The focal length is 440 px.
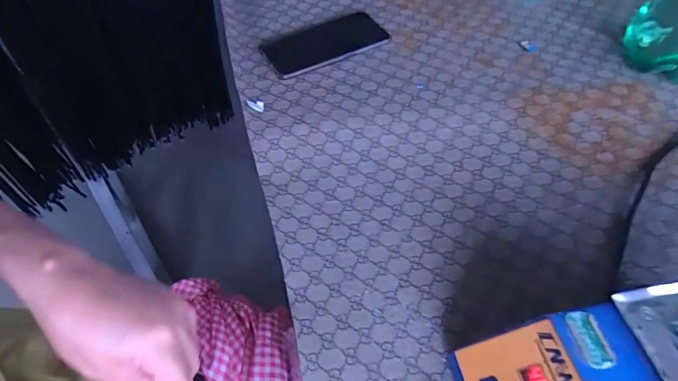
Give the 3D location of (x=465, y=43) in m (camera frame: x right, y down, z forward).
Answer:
(0.158, -0.188, 0.575)

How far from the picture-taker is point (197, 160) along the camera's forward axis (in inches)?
50.49

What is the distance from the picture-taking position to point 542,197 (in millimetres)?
462

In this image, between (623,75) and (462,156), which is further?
(623,75)

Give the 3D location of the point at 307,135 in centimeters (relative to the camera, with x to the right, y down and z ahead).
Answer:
(-3.6, -6.1, 48.3)

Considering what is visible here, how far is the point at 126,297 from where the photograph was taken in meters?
0.255

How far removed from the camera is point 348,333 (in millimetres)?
385

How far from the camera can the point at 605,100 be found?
52.2 centimetres

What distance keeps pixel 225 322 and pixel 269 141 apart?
19.3cm

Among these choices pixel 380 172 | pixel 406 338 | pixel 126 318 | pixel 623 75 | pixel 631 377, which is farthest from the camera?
pixel 623 75

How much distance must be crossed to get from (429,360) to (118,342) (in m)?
0.244

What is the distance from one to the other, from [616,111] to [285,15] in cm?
42.4

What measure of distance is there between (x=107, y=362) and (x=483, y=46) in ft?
1.741

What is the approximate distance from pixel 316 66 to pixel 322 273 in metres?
0.261

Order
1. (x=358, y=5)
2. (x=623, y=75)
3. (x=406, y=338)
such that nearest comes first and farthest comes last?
(x=406, y=338) < (x=623, y=75) < (x=358, y=5)

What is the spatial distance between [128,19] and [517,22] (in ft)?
1.887

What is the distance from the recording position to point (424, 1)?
2.064 ft

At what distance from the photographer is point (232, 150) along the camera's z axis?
1.252m

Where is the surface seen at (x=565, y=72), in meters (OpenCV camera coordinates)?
(0.260, -0.139, 0.541)

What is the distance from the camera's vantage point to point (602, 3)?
615 mm

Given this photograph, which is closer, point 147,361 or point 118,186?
point 147,361

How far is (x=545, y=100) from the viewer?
1.709 feet
